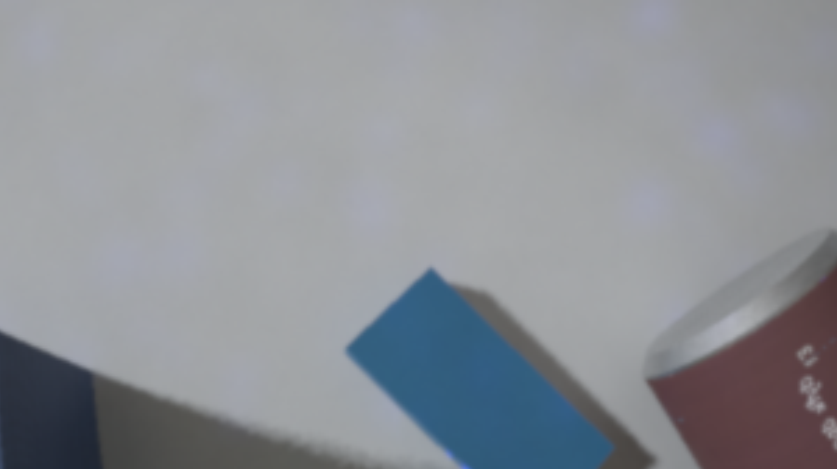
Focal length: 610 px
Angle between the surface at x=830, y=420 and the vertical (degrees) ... 55
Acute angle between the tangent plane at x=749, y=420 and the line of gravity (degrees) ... 28
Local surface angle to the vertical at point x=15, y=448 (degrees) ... 1
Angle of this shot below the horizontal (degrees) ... 68
